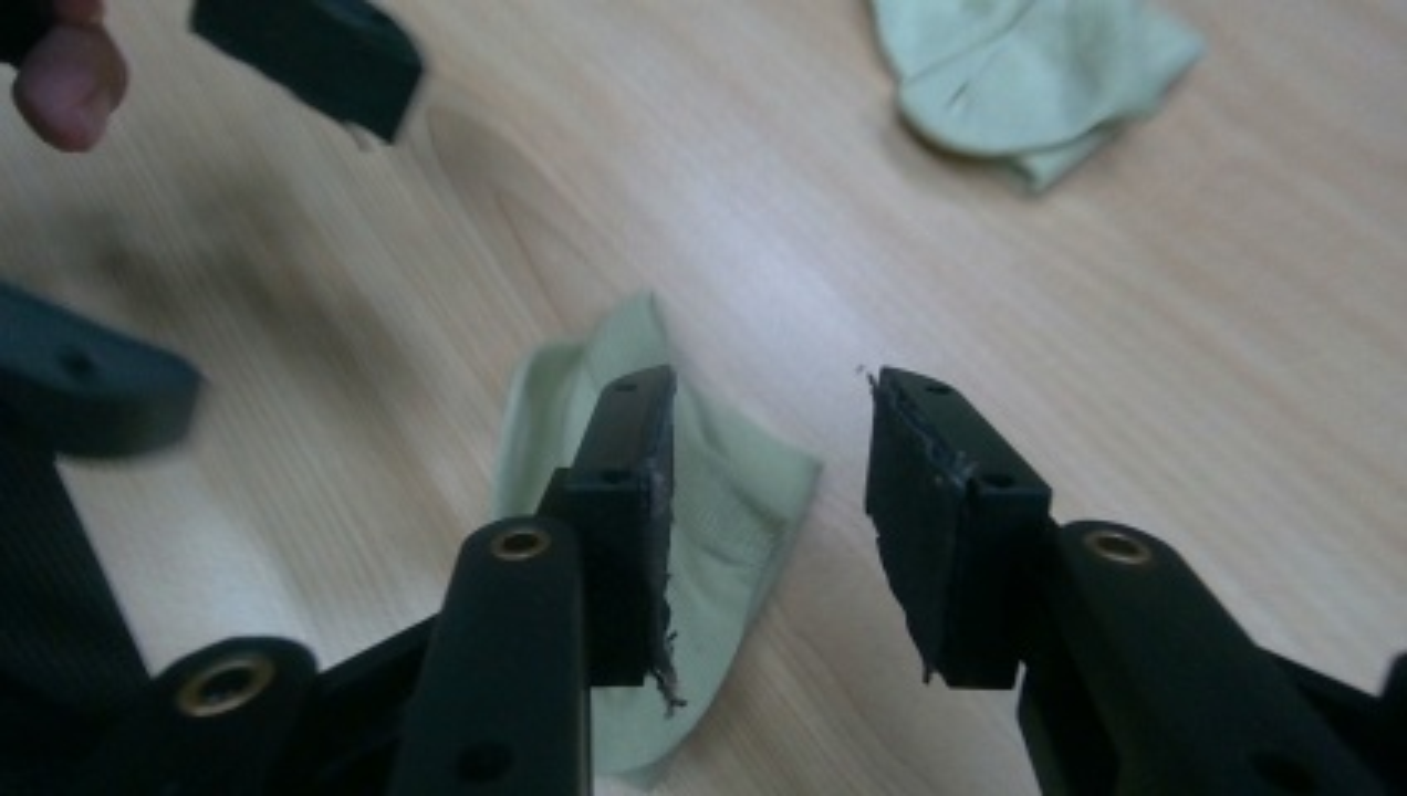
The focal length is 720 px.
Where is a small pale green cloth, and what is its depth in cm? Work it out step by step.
Location: (1027, 74)
Edges: (900, 96), (1163, 96)
Apparent span = 1163 − 900 = 263 px
True span ≈ 7.0 cm
Distance from the camera = focal length × true span ÷ apparent span = 720 × 7.0 ÷ 263 = 19.2 cm
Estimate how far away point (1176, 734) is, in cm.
4.9
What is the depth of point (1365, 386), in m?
0.183
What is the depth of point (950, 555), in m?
0.077
